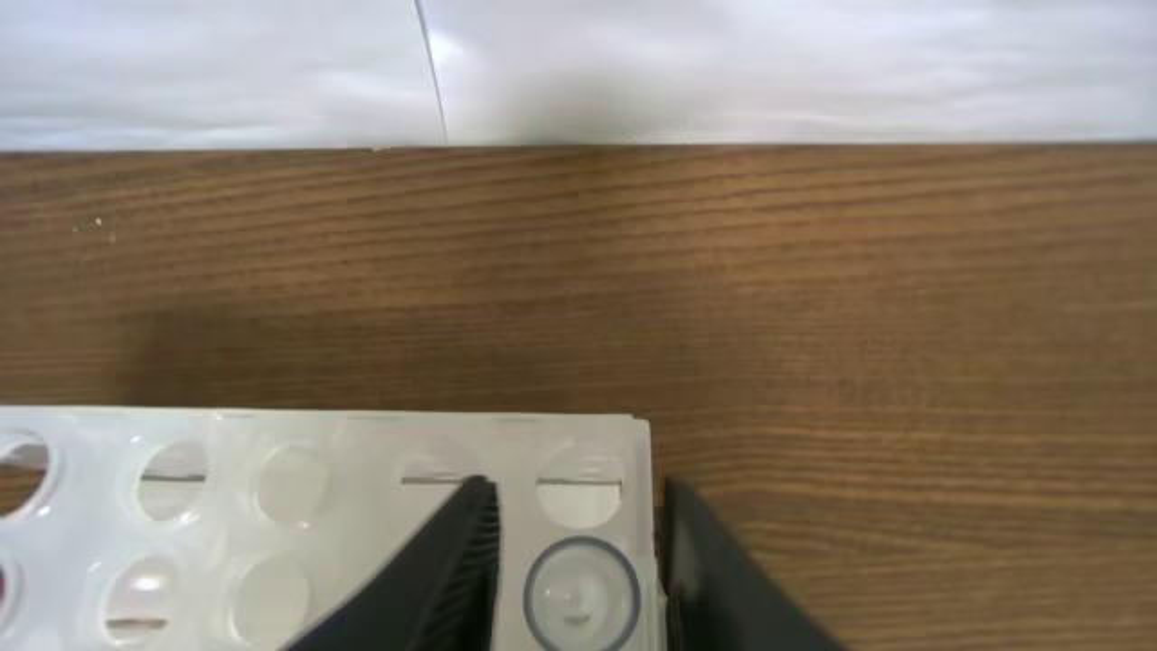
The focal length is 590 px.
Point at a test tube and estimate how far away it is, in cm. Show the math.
Position in the image: (583, 592)
Endpoints: (526, 594), (639, 594)
Apparent span = 639 − 526 = 113 px
Actual span ≈ 2.2 cm
Depth = focal length × actual span ÷ apparent span = 590 × 2.2 ÷ 113 = 11.5 cm
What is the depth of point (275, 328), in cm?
23.6
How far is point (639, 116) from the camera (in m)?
0.265
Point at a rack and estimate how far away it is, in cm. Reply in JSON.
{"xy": [272, 525], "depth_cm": 12.0}
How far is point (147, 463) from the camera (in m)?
0.124
